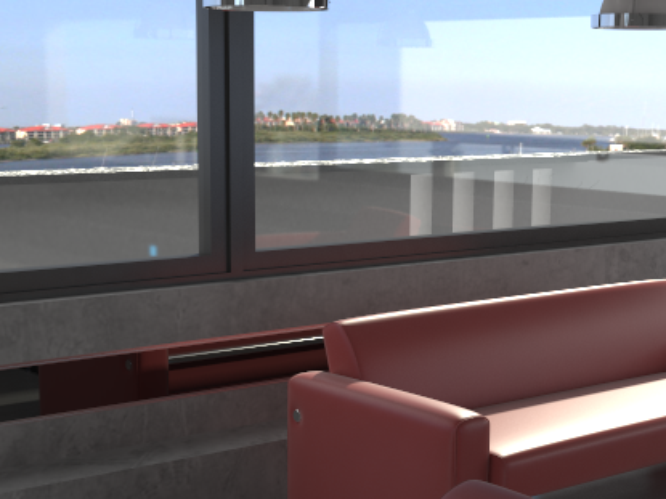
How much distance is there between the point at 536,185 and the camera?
7792 mm

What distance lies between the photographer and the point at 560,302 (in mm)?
6652

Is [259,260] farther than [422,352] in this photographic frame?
Yes

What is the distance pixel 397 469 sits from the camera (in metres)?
5.34

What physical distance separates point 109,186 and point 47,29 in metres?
0.70

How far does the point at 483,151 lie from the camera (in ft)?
24.6

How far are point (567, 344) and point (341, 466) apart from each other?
1.48 metres

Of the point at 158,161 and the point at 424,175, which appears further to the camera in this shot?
the point at 424,175

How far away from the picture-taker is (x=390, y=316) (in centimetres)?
604

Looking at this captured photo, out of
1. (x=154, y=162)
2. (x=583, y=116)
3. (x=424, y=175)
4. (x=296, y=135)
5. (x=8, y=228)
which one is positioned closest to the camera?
(x=8, y=228)

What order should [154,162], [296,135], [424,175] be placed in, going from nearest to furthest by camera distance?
[154,162] → [296,135] → [424,175]

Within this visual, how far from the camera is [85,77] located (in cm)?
603

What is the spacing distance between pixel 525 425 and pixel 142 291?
1.75 meters

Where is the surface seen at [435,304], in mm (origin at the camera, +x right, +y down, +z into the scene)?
(521, 278, 7195)

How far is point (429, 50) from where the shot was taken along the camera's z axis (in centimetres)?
720

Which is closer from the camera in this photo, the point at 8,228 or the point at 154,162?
the point at 8,228

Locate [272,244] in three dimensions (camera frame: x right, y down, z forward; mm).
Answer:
(-284, -20, 6705)

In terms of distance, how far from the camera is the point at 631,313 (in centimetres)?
689

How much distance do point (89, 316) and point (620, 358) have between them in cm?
254

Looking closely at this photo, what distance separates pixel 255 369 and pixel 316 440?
88 cm

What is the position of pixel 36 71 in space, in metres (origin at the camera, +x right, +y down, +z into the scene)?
(-1.20, -0.72, 5.88)

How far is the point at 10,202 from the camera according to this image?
5862 millimetres

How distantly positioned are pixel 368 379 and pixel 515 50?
2.51 m
